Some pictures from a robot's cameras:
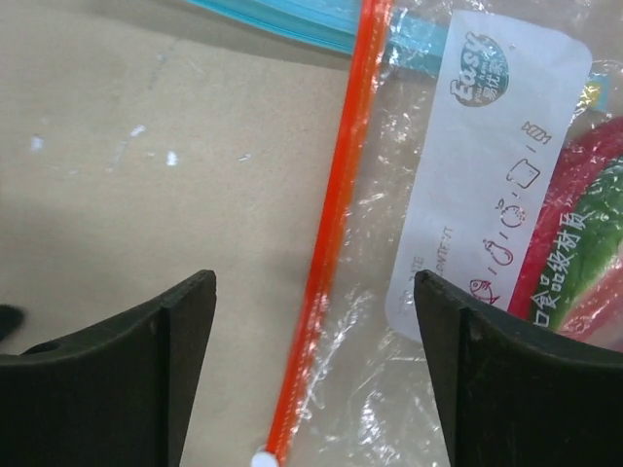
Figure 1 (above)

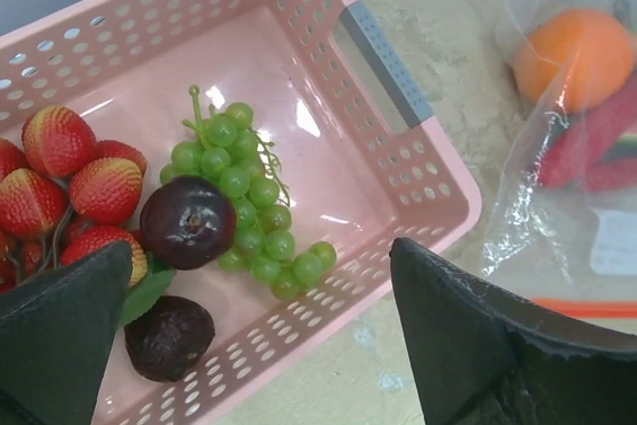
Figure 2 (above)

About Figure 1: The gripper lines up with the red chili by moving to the right.
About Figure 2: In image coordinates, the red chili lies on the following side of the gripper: right.
